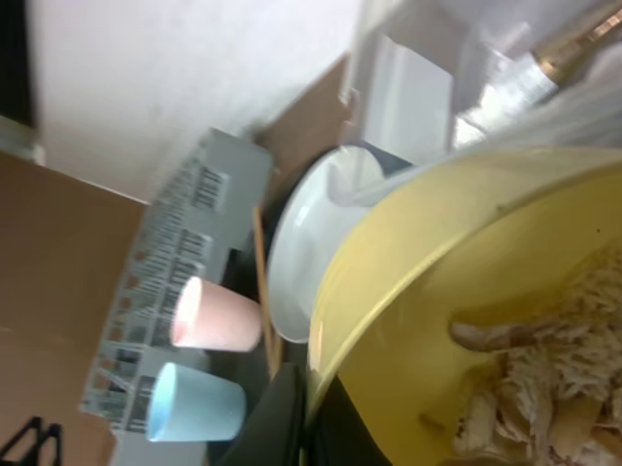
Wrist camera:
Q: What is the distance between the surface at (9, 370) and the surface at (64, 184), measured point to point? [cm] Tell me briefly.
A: Around 47.6 cm.
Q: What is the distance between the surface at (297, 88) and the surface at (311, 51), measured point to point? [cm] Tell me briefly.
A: Around 8.1 cm.
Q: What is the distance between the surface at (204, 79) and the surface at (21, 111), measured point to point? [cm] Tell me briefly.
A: Around 49.0 cm.
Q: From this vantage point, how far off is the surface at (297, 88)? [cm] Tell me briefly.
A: Its depth is about 62.7 cm.
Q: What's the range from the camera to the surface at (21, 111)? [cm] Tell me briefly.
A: Depth: 86.3 cm.
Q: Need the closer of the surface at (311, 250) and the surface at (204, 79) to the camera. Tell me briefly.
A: The surface at (311, 250), I think.
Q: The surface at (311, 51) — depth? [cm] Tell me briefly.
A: Close to 55.2 cm.
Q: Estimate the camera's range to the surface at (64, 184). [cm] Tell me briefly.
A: Roughly 111.0 cm from the viewpoint.
